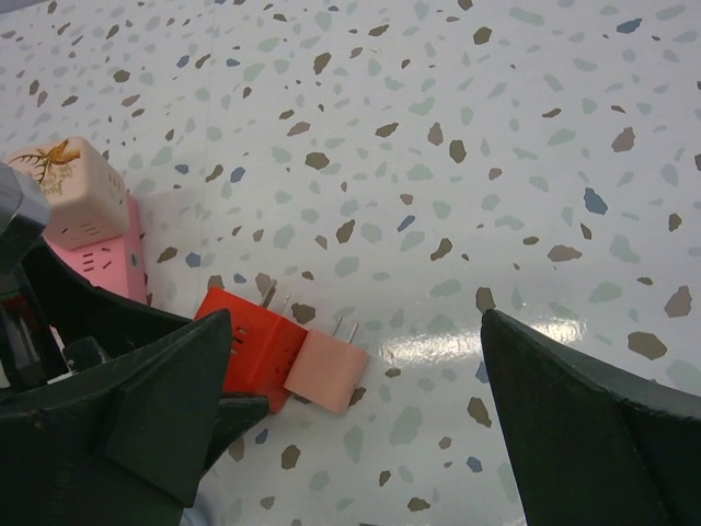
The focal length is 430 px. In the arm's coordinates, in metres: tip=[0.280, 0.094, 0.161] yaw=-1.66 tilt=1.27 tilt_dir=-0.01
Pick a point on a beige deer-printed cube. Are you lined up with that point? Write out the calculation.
Beige deer-printed cube: pixel (83, 189)
Spot straight below the gripper: (412, 378)
Error right in the image ~ -0.202 m
Error up in the image ~ 0.117 m
Image right, in the arm's axes = (cos(yaw), sin(yaw)) = (cos(-1.66), sin(-1.66)) = (-0.089, -0.996)
Image up, in the arm's axes = (-sin(yaw), cos(yaw)) = (0.996, -0.089)
Move = error right * image right + error up * image up = -0.202 * (-0.089, -0.996) + 0.117 * (0.996, -0.089) = (0.135, 0.191) m
Target = tip + move = (0.280, 0.094) + (0.135, 0.191) = (0.415, 0.285) m
Distance to move = sqrt(0.135**2 + 0.191**2) = 0.234 m
Lined up (within 0.02 m)? 0.234 >= 0.02, so no
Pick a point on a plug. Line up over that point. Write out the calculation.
Plug: pixel (266, 340)
Spot straight below the gripper: (412, 378)
Error right in the image ~ -0.076 m
Error up in the image ~ 0.016 m
Image right, in the arm's axes = (cos(yaw), sin(yaw)) = (cos(-1.66), sin(-1.66)) = (-0.089, -0.996)
Image up, in the arm's axes = (-sin(yaw), cos(yaw)) = (0.996, -0.089)
Move = error right * image right + error up * image up = -0.076 * (-0.089, -0.996) + 0.016 * (0.996, -0.089) = (0.023, 0.074) m
Target = tip + move = (0.280, 0.094) + (0.023, 0.074) = (0.303, 0.168) m
Distance to move = sqrt(0.023**2 + 0.074**2) = 0.077 m
Lined up already (within 0.02 m)? 0.077 >= 0.02, so no
